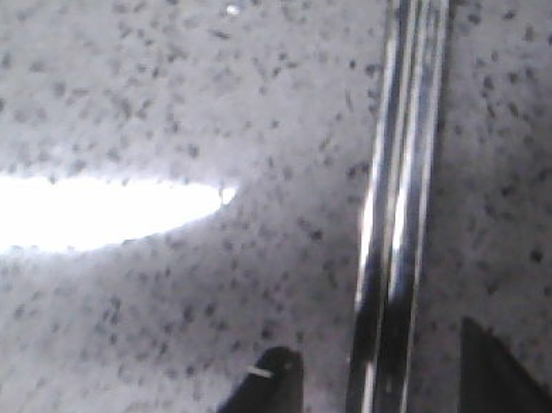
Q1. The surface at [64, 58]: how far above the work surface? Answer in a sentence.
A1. It's 0 mm up.

